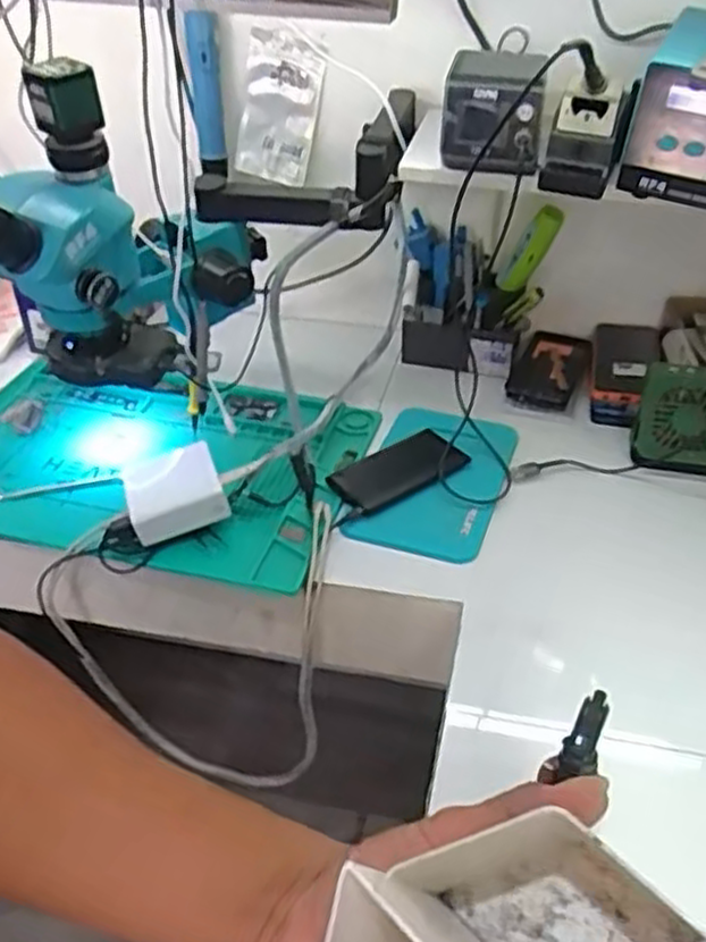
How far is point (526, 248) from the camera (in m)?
0.940
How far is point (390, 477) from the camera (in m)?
0.850
